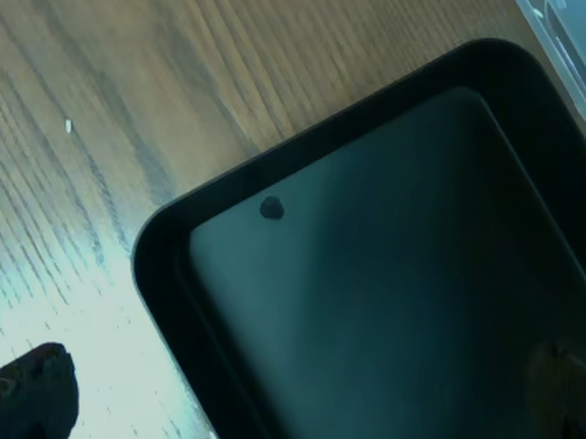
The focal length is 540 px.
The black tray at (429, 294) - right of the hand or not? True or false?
true
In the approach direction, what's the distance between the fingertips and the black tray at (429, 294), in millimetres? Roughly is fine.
134
